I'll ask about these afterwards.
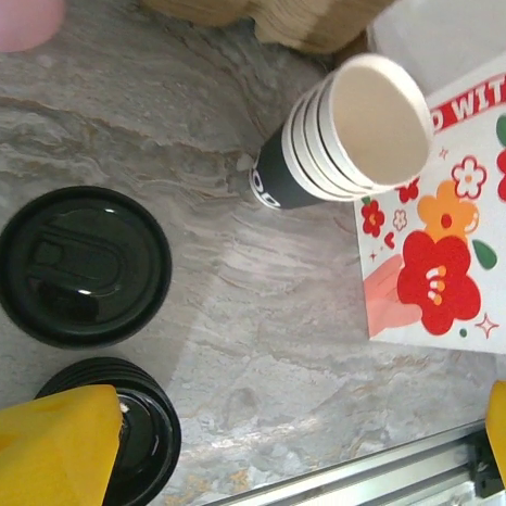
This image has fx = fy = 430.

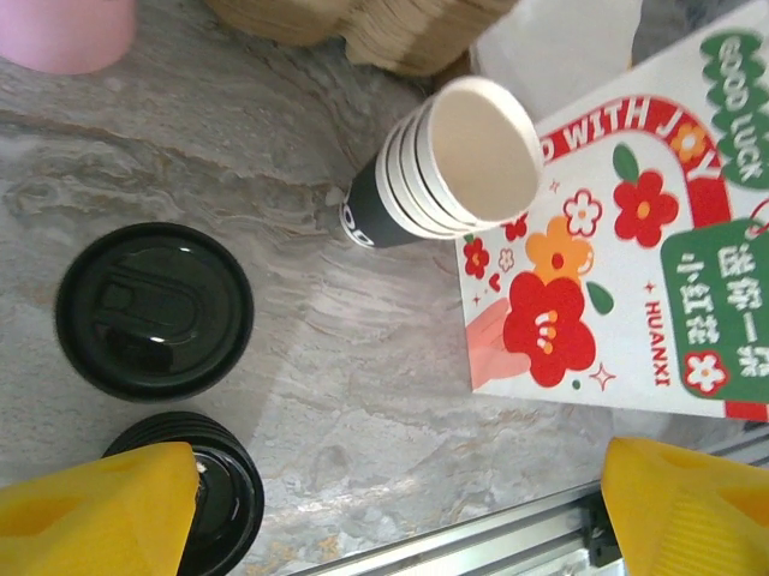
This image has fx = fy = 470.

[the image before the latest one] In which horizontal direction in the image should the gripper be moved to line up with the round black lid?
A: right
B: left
B
